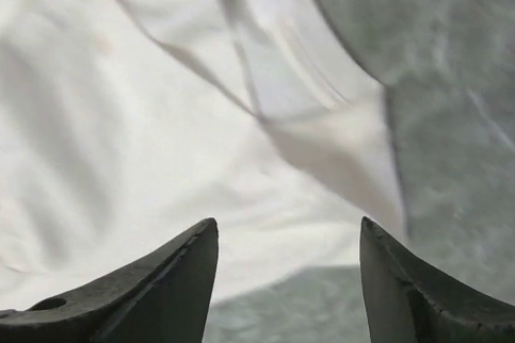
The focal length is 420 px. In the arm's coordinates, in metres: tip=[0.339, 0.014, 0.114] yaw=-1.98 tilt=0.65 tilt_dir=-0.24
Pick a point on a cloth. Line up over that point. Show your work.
Cloth: at (157, 81)
Going straight down, the gripper lands at: (318, 167)
Error right in the picture ≈ -0.097 m
Error up in the picture ≈ 0.051 m
Picture right, in the arm's axes = (cos(yaw), sin(yaw)) = (cos(-1.98), sin(-1.98)) = (-0.398, -0.917)
Picture up, in the arm's axes = (-sin(yaw), cos(yaw)) = (0.917, -0.398)
Move = error right · picture right + error up · picture up = -0.097 · (-0.398, -0.917) + 0.051 · (0.917, -0.398) = (0.085, 0.069) m
Goal = tip + move = (0.339, 0.014) + (0.085, 0.069) = (0.424, 0.083) m
Distance to move = √(0.085² + 0.069²) = 0.109 m
Already lined up (within 0.02 m)? 0.109 ≥ 0.02, so no
